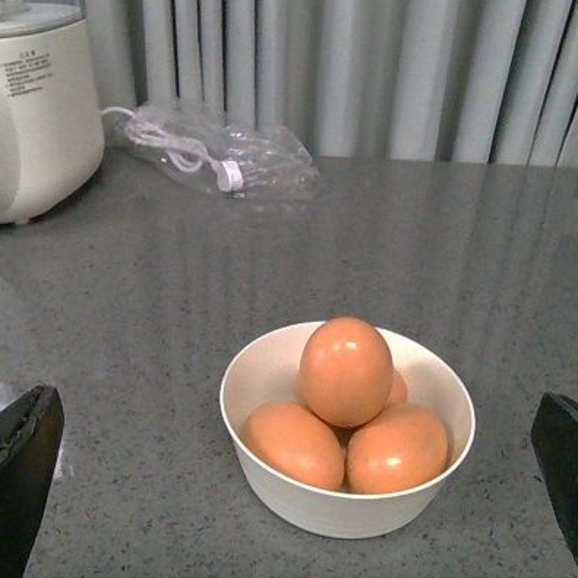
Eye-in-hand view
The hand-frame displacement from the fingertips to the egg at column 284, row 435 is 11 mm right, 120 mm down and 113 mm forward.
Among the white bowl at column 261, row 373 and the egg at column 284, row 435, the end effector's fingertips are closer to the egg.
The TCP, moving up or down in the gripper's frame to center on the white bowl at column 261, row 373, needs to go 125 mm down.
